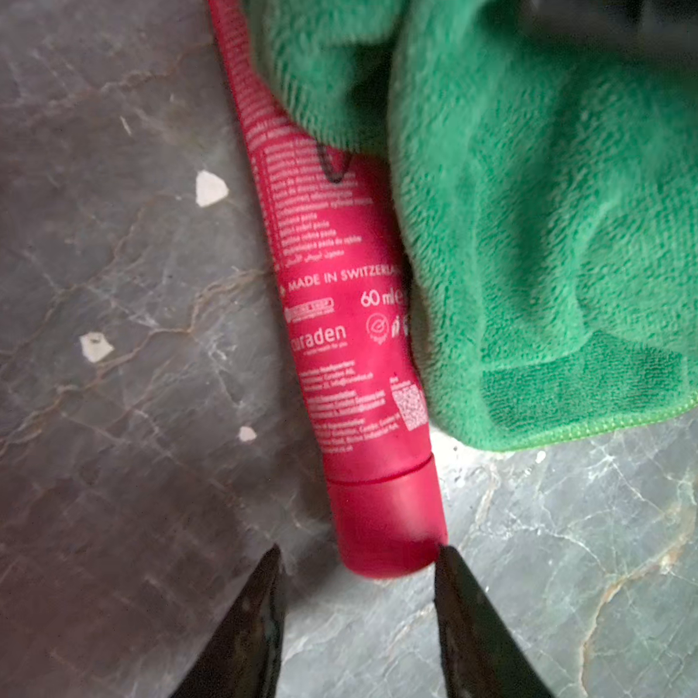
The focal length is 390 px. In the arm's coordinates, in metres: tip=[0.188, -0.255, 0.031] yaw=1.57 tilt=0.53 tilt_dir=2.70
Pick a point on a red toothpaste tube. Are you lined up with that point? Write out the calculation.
Red toothpaste tube: at (323, 187)
Spot straight below the gripper: (361, 566)
Gap right in the picture ≈ -0.009 m
Gap up in the picture ≈ 0.084 m
Picture right, in the arm's axes = (cos(yaw), sin(yaw)) = (cos(1.57), sin(1.57)) = (0.001, 1.000)
Picture up, in the arm's axes = (-sin(yaw), cos(yaw)) = (-1.000, 0.001)
Move = gap right × picture right + gap up × picture up = -0.009 × (0.001, 1.000) + 0.084 × (-1.000, 0.001) = (-0.084, -0.009) m
New position = tip + move = (0.188, -0.255) + (-0.084, -0.009) = (0.104, -0.264) m
Distance to move = √((-0.084)² + (-0.009)²) = 0.084 m
Lined up (within 0.02 m)? 0.084 ≥ 0.02, so no
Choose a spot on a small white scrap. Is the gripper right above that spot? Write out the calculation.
Small white scrap: at (209, 184)
Spot straight below the gripper: (361, 566)
Gap right in the picture ≈ -0.036 m
Gap up in the picture ≈ 0.091 m
Picture right, in the arm's axes = (cos(yaw), sin(yaw)) = (cos(1.57), sin(1.57)) = (0.001, 1.000)
Picture up, in the arm's axes = (-sin(yaw), cos(yaw)) = (-1.000, 0.001)
Move = gap right × picture right + gap up × picture up = -0.036 × (0.001, 1.000) + 0.091 × (-1.000, 0.001) = (-0.091, -0.036) m
New position = tip + move = (0.188, -0.255) + (-0.091, -0.036) = (0.097, -0.291) m
Distance to move = √((-0.091)² + (-0.036)²) = 0.098 m
Lined up (within 0.02 m)? 0.098 ≥ 0.02, so no
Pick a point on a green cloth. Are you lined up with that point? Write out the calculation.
Green cloth: at (662, 231)
Spot straight below the gripper: (361, 566)
Gap right in the picture ≈ 0.062 m
Gap up in the picture ≈ 0.073 m
Picture right, in the arm's axes = (cos(yaw), sin(yaw)) = (cos(1.57), sin(1.57)) = (0.001, 1.000)
Picture up, in the arm's axes = (-sin(yaw), cos(yaw)) = (-1.000, 0.001)
Move = gap right × picture right + gap up × picture up = 0.062 × (0.001, 1.000) + 0.073 × (-1.000, 0.001) = (-0.073, 0.062) m
New position = tip + move = (0.188, -0.255) + (-0.073, 0.062) = (0.115, -0.193) m
Distance to move = √((-0.073)² + 0.062²) = 0.096 m
Lined up (within 0.02 m)? 0.096 ≥ 0.02, so no
